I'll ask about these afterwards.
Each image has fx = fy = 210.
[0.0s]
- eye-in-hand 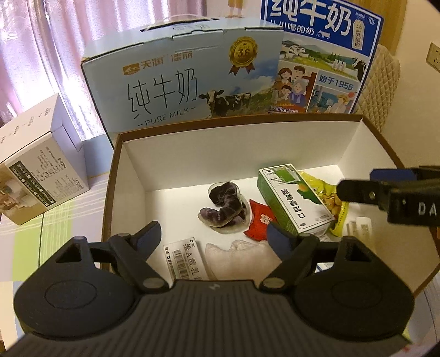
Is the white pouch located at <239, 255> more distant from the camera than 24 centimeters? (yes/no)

no

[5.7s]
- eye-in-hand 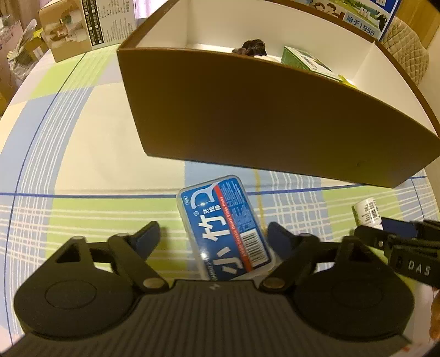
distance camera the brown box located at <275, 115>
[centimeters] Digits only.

13.4

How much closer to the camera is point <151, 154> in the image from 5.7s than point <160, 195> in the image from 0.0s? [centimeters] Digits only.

9.6

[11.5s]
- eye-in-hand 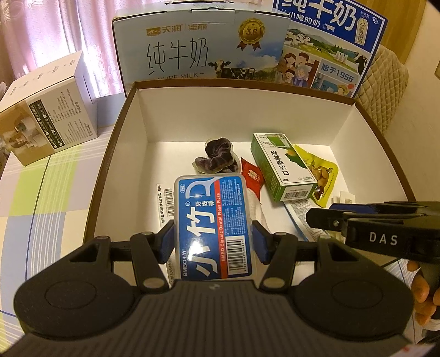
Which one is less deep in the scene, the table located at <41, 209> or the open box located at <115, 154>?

open box

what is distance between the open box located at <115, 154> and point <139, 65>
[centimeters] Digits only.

15.0

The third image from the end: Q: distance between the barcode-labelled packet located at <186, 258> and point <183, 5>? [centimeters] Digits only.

117.3

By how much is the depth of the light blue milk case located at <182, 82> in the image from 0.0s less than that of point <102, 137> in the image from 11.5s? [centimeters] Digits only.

9.0

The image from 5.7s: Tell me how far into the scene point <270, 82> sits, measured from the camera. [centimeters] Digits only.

11.0

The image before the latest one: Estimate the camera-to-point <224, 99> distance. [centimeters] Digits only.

12.7

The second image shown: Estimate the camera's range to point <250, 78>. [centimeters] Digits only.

11.0

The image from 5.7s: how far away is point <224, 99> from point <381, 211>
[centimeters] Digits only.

23.9

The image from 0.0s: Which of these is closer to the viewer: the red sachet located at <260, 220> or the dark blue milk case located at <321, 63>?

red sachet

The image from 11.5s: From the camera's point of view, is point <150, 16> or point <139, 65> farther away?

point <139, 65>

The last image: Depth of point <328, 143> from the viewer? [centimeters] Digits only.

34.6

